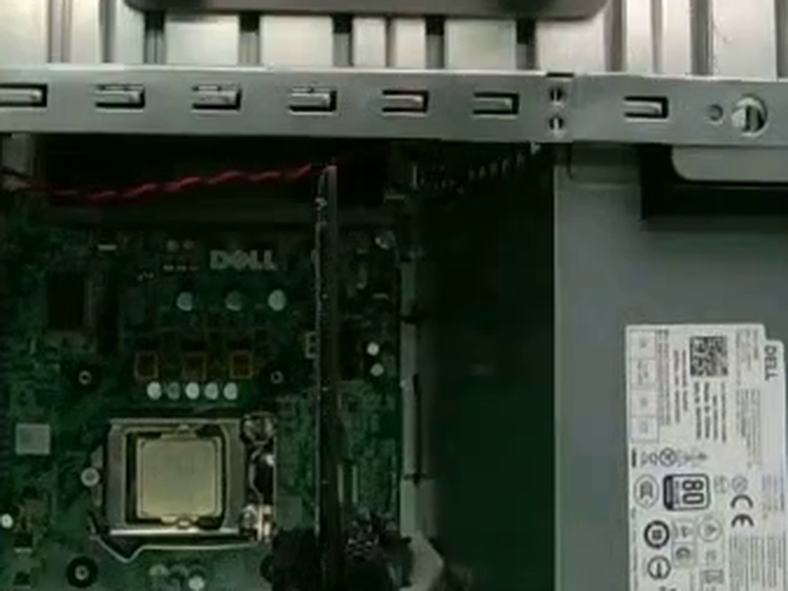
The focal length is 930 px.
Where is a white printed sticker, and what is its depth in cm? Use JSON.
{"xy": [707, 386], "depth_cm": 23.5}
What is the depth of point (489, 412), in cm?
28.7
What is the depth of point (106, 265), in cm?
36.6
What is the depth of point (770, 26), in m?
0.406
